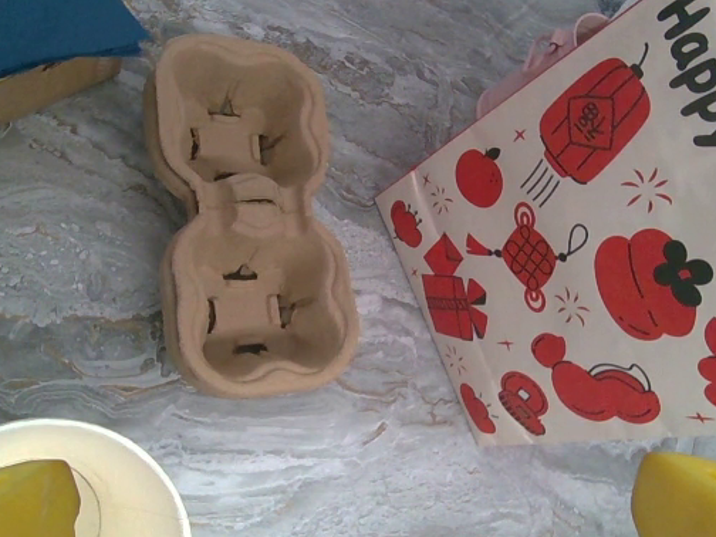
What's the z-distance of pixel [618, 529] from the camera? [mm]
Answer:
482
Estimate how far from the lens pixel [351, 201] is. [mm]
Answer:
429
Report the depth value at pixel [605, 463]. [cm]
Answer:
50
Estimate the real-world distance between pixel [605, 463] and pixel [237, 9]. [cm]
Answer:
49
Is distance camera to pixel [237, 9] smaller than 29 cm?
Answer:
No
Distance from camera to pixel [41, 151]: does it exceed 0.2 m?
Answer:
Yes
